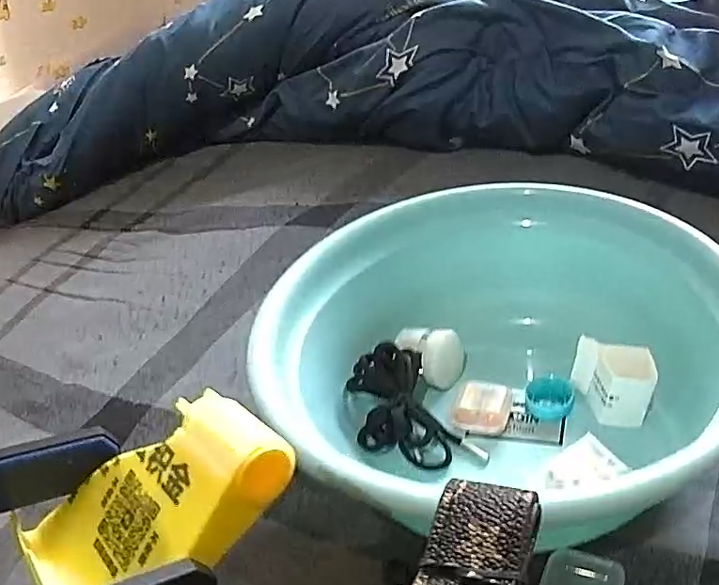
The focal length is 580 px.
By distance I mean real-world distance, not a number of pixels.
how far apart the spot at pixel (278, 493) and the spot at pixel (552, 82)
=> ~58.3 cm
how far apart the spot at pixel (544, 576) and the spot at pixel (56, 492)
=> ~21.2 cm
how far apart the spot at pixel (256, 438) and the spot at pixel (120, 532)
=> ~4.9 cm
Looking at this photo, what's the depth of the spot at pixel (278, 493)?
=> ~13.1 cm
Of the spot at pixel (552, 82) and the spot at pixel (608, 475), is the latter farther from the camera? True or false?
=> false
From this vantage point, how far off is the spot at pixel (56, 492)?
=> ~14.9 cm
